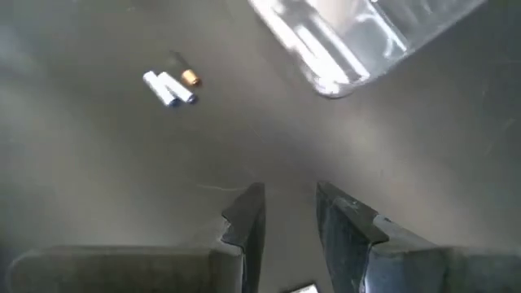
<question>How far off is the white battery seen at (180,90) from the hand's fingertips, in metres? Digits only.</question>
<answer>0.207</answer>
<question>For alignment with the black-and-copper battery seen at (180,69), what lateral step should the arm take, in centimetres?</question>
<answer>9.9 to the left</answer>
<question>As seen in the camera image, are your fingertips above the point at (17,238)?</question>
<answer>yes</answer>
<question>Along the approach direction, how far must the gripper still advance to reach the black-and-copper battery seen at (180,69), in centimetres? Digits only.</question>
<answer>19.8</answer>
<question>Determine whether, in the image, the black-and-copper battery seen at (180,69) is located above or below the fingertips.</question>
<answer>above</answer>
